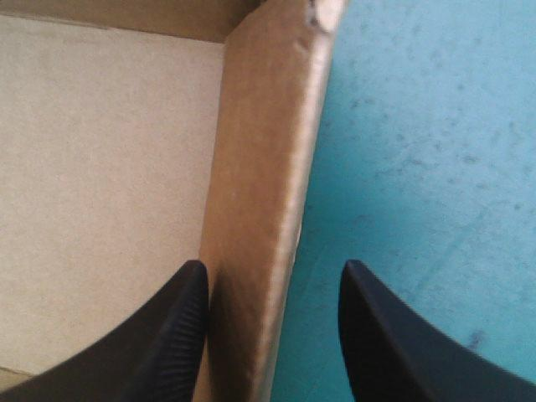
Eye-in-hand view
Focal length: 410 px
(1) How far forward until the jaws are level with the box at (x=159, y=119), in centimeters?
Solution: 8.1 centimeters
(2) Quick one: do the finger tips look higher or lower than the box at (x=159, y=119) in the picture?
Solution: lower
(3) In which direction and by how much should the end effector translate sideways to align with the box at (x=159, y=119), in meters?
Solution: 0.050 meters to the left
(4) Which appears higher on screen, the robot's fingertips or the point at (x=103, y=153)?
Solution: the point at (x=103, y=153)
